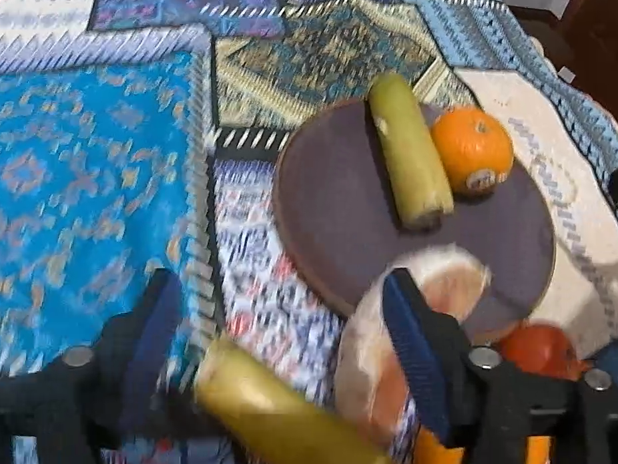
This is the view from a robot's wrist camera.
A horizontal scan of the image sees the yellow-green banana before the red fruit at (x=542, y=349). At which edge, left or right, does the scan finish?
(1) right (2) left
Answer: (1)
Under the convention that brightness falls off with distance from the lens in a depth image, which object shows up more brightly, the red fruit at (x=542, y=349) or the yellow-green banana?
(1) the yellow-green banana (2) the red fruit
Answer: (2)
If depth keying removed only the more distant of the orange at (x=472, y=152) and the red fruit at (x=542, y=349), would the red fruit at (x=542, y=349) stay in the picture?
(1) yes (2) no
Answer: (1)
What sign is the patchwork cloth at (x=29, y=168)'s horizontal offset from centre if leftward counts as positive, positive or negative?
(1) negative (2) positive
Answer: (2)
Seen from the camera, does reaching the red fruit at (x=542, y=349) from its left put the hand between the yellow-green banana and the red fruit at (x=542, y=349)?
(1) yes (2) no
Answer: (1)
